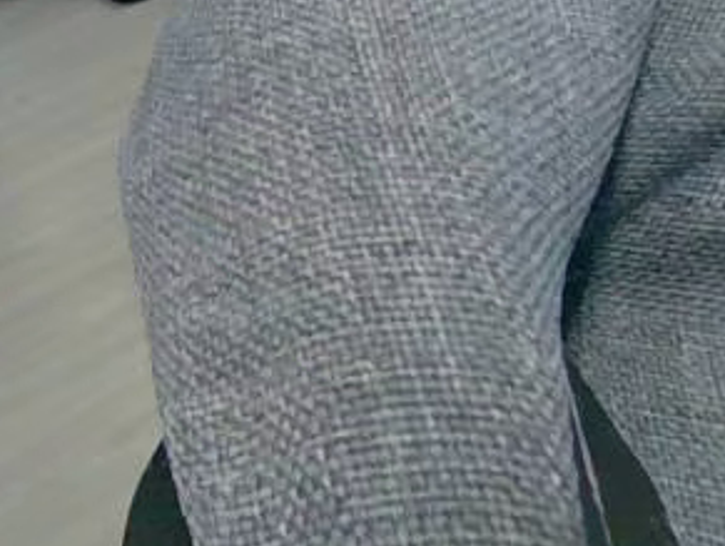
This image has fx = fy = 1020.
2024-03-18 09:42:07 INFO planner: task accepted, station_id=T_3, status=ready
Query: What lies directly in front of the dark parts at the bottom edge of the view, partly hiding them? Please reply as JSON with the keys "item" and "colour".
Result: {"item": "woven fabric", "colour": "grey"}
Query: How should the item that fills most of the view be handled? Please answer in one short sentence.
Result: It should be grasped gently and moved slowly, so that the material does not snag or tear.
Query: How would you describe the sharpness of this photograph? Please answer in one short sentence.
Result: The photograph is somewhat soft and lacks fine, crisp detail.
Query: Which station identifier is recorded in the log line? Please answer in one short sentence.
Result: The recorded station identifier is T_3.
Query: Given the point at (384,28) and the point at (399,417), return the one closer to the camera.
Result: The point at (399,417)
